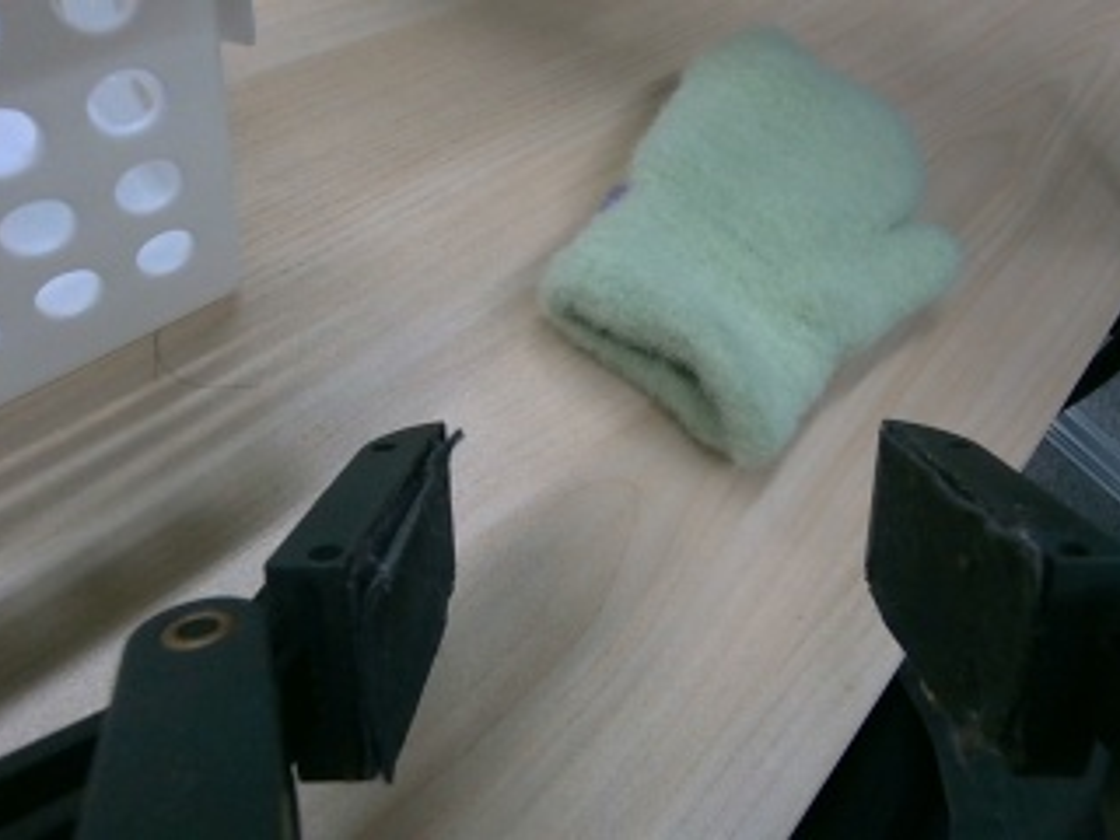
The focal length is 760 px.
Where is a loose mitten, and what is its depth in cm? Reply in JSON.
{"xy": [757, 264], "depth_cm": 17.2}
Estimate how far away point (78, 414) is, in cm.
12.6
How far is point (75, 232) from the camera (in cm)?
10.5
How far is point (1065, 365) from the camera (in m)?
0.21
